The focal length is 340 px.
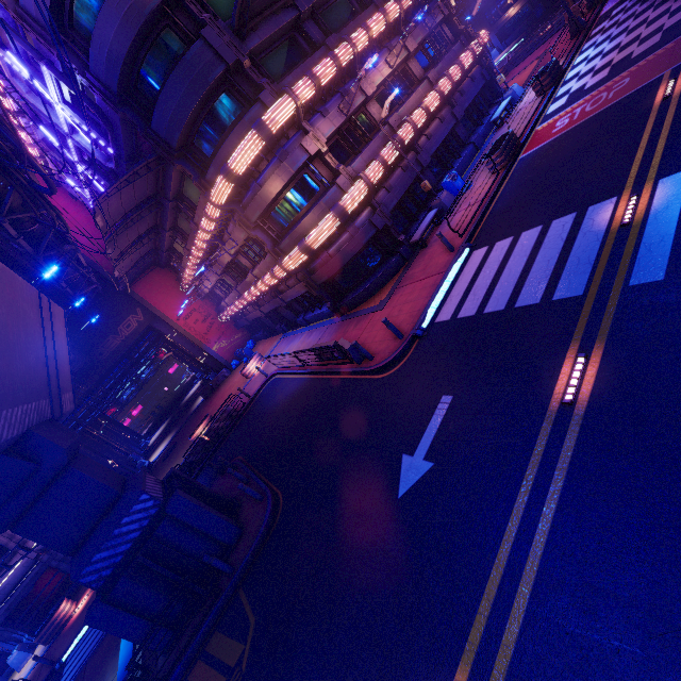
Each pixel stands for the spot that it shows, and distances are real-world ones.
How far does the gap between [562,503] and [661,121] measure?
39.3 feet

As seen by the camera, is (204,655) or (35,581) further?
(35,581)

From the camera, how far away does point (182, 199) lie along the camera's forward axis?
68.7ft

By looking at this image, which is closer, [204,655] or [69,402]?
[204,655]

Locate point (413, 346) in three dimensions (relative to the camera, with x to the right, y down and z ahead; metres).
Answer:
(2.64, 0.21, 12.31)

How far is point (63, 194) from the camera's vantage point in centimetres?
3062

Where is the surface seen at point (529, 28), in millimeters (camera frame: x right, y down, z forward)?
(22604, -37375, 40750)

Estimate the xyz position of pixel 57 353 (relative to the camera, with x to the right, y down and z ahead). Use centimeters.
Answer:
(-1206, 57, 1453)

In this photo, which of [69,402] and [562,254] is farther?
[69,402]

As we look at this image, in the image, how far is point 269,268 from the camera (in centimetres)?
2102

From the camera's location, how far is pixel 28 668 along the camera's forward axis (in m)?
20.4

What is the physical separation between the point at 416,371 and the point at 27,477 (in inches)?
477

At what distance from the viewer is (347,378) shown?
14641 mm

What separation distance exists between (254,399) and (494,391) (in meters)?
18.1

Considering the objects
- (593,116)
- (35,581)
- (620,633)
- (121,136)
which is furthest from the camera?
(35,581)

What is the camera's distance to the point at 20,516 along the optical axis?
10.1 metres

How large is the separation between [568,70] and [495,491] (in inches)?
990

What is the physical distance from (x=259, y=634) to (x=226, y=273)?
23.5m

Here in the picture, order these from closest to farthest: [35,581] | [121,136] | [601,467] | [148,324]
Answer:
1. [601,467]
2. [121,136]
3. [35,581]
4. [148,324]

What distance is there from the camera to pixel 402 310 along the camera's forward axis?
573 inches

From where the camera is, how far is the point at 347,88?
1733 centimetres

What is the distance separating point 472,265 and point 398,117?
11142mm

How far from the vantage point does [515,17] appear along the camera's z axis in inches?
1646
